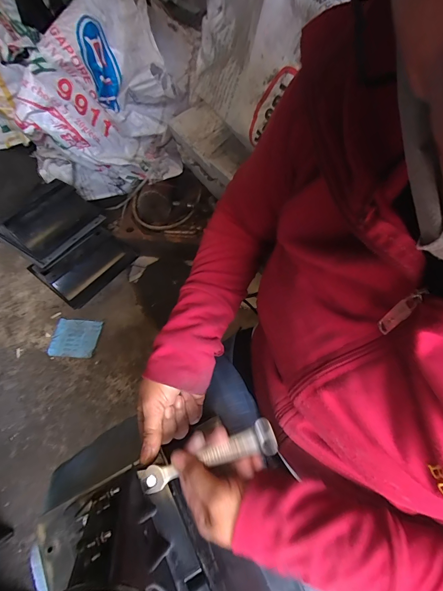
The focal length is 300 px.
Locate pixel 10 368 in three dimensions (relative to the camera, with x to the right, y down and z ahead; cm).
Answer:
(-60.6, 21.3, 91.7)

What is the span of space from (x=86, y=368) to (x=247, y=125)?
76.2 centimetres

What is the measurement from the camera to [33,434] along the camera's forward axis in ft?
2.713

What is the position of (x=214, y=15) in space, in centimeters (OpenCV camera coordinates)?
(-1.0, -52.9, 58.2)

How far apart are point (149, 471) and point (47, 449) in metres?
0.669

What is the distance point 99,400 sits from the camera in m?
0.857

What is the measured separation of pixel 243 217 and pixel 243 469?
29.1 centimetres

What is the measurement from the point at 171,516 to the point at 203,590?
0.064 m

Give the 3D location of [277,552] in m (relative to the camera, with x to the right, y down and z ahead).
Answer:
(0.045, 0.201, 0.231)

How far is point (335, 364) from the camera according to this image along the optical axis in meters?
0.213

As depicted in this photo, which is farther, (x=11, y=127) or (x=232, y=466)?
(x=11, y=127)

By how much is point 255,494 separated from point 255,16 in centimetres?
65.1

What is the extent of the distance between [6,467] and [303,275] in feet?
3.040

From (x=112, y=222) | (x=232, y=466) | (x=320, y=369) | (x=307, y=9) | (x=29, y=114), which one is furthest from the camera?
(x=112, y=222)

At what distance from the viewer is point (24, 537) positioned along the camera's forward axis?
0.722m

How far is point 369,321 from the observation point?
0.206 m

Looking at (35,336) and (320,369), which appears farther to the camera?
(35,336)

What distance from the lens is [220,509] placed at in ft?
0.818

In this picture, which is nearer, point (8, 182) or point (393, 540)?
point (393, 540)

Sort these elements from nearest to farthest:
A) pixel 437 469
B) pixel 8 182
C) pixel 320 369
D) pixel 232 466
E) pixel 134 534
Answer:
pixel 437 469 → pixel 320 369 → pixel 134 534 → pixel 232 466 → pixel 8 182

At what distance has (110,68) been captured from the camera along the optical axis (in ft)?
2.806

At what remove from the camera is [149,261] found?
1.068 metres

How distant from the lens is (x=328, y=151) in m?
0.193
